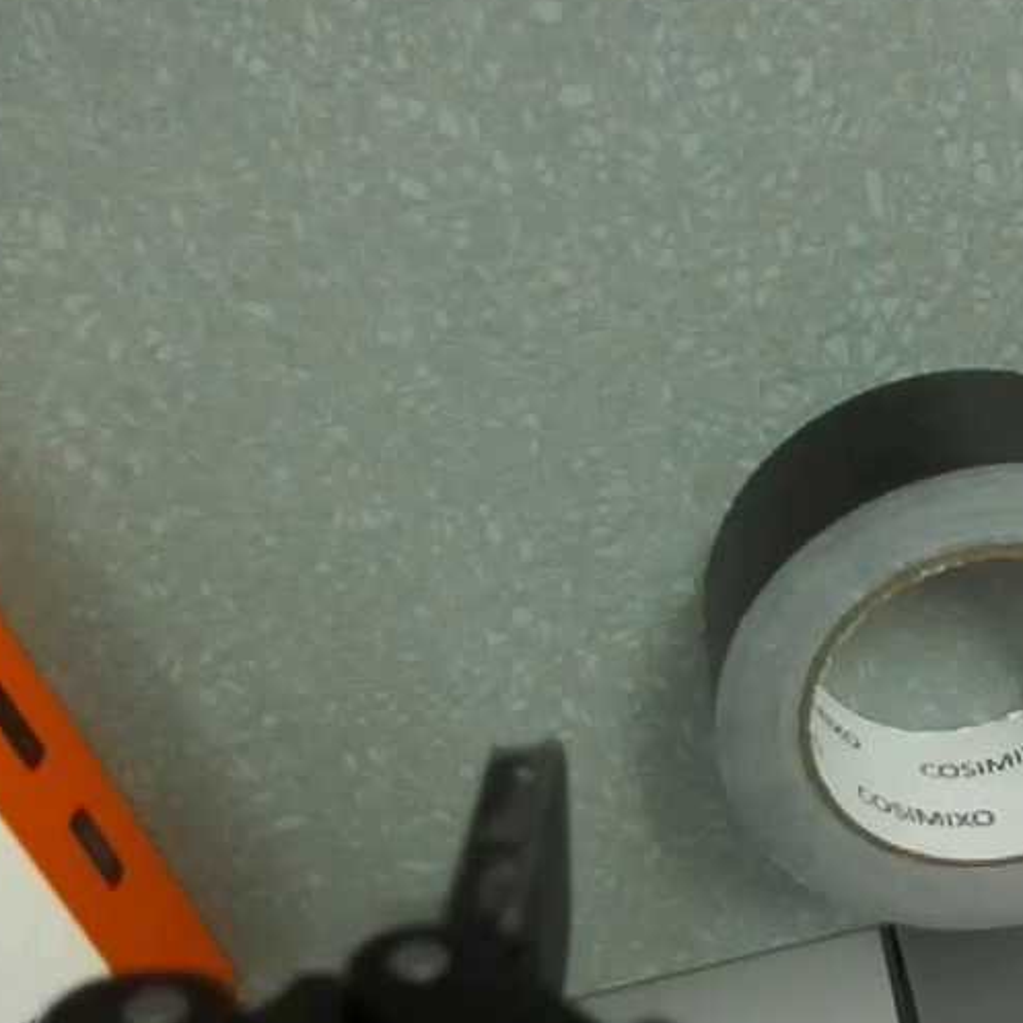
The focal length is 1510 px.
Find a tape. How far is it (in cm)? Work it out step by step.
Position in the image: (976, 824)
Edges: (964, 371), (1013, 923)
Apparent size = sqrt((1013 - 964)^2 + (923 - 371)^2) = 554 px
Actual size: about 12.6 cm
Distance = focal length * actual size / apparent size = 1510 * 12.6 / 554 = 34.3 cm
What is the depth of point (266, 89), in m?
0.301
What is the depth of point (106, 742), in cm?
37.9
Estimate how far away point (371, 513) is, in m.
0.348
